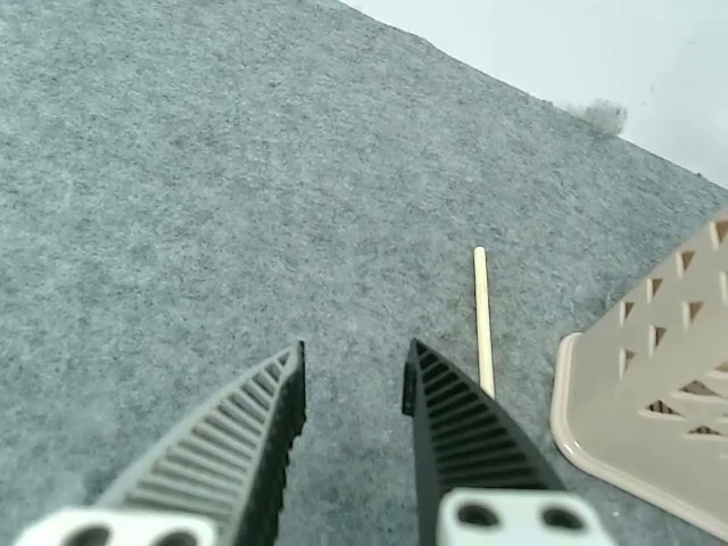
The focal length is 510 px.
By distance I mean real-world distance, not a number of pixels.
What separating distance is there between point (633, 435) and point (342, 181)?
0.183 metres

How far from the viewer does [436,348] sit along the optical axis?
235mm

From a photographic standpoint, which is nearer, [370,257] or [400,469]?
[400,469]

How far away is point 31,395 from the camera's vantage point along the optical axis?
0.182 meters

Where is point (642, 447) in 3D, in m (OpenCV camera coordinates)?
(0.108, 0.067, 0.199)

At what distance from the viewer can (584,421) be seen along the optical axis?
0.211m

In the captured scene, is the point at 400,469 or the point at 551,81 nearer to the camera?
the point at 400,469

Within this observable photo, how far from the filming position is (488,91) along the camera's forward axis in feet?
1.235

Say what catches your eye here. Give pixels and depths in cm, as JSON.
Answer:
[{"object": "basket", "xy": [648, 398], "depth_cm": 18.3}]

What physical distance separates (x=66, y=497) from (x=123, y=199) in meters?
0.131

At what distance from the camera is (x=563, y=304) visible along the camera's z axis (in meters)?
0.274

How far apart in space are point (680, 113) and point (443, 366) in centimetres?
34.5

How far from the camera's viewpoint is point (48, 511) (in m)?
0.163

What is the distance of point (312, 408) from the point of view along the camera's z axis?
205 millimetres

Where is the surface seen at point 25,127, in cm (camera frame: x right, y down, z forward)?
(-16.4, -7.1, 25.0)

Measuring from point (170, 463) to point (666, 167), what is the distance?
0.405m

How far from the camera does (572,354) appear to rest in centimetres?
24.5

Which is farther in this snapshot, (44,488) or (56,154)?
(56,154)
